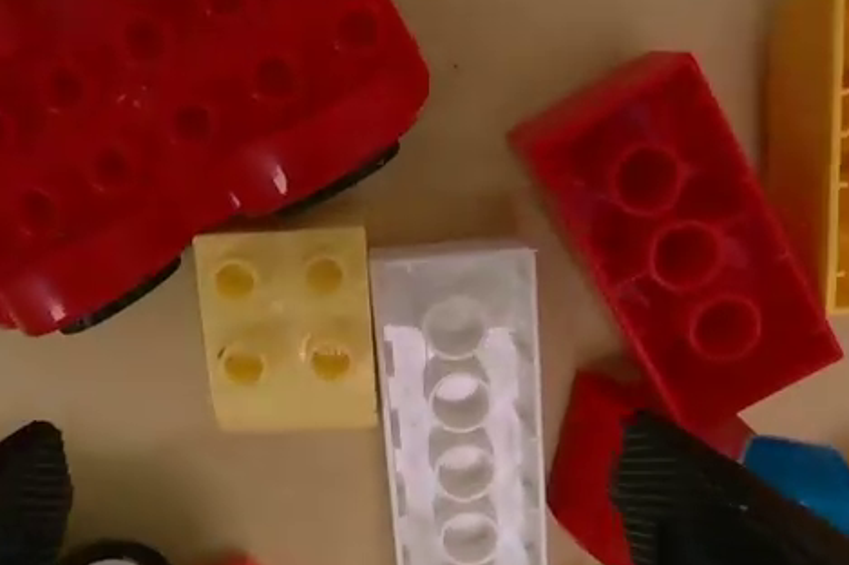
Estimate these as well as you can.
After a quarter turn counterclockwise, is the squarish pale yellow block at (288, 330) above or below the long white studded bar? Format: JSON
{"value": "below"}

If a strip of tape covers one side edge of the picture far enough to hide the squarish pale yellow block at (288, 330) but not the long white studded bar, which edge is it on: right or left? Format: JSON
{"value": "left"}

